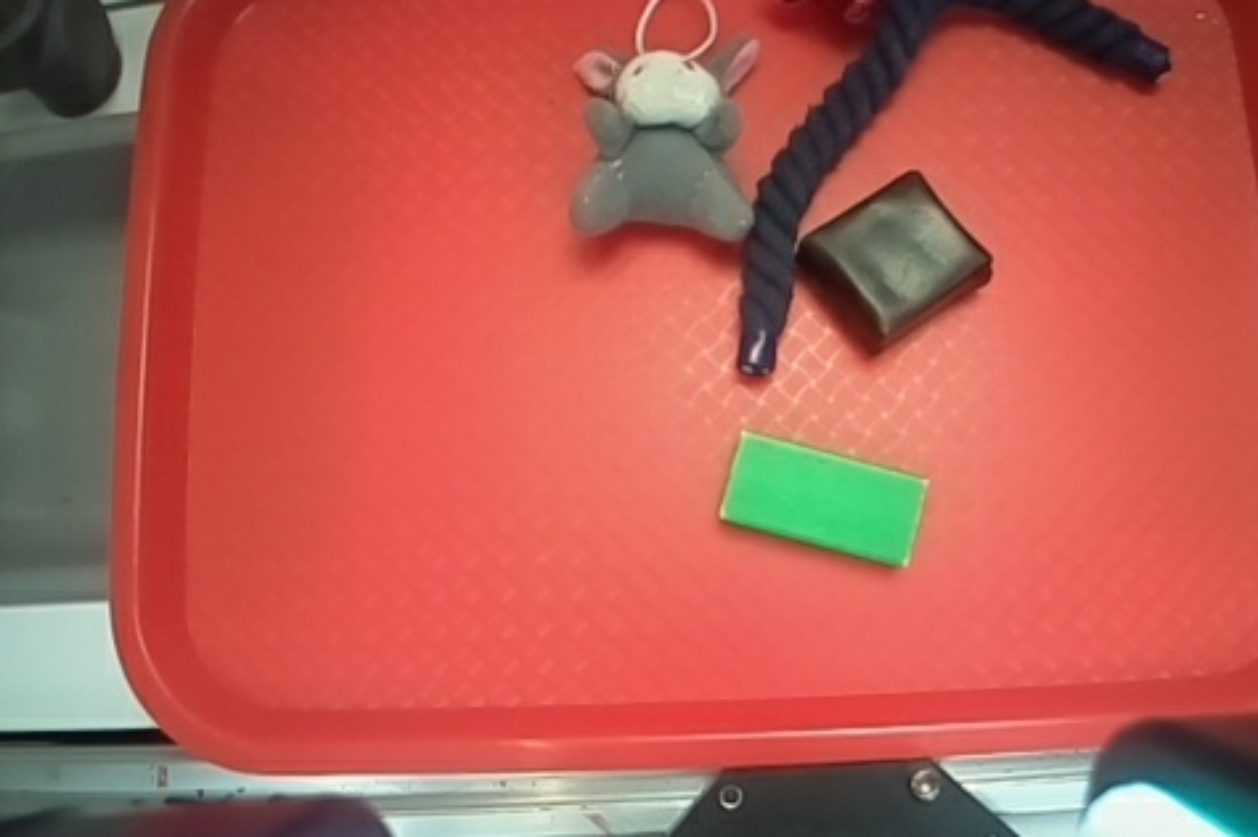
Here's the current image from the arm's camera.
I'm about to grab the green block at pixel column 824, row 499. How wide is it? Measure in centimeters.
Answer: 3.1 centimeters.
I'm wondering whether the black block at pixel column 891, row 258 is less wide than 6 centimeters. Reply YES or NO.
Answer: YES.
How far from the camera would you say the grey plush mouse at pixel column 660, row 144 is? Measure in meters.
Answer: 0.268 meters.
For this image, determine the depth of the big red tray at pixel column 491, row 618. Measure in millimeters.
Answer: 282 millimeters.
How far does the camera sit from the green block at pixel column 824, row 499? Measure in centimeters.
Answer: 27.9 centimeters.
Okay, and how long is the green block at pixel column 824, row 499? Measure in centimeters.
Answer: 6.3 centimeters.
